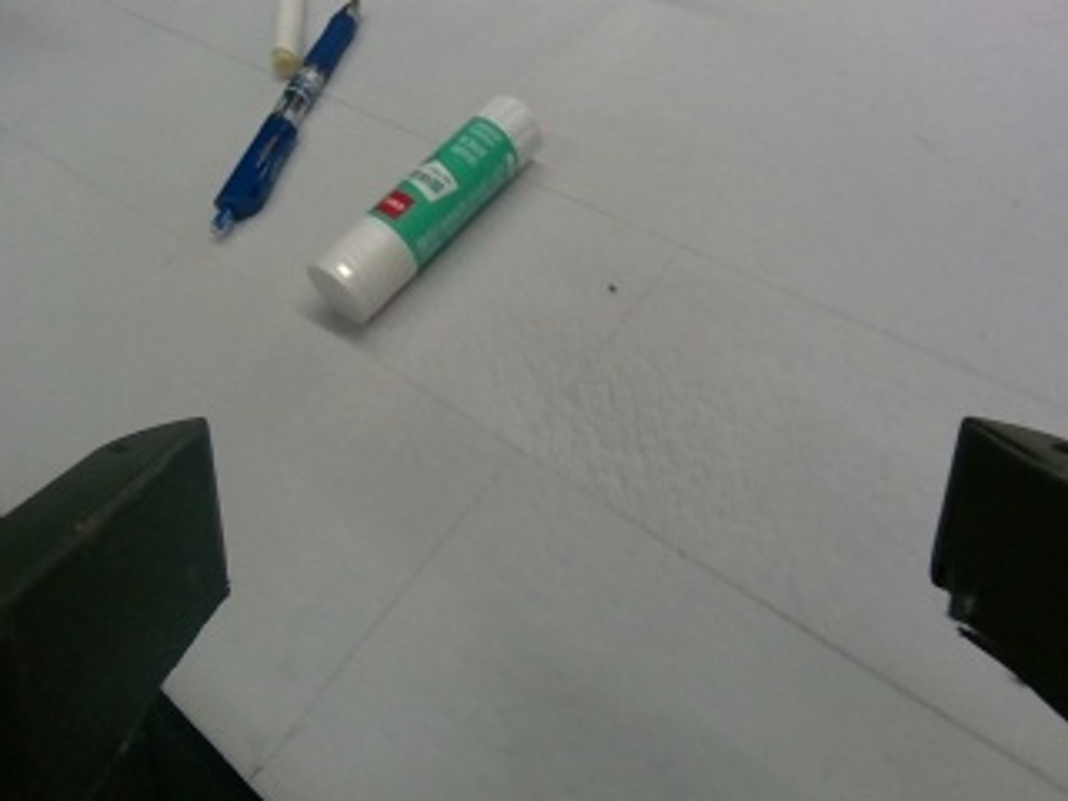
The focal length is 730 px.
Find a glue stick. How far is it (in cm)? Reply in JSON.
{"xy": [428, 208], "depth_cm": 23.8}
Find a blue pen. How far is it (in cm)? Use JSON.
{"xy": [248, 188], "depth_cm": 27.7}
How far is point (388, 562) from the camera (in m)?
0.200
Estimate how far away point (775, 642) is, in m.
0.176
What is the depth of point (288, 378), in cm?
23.8
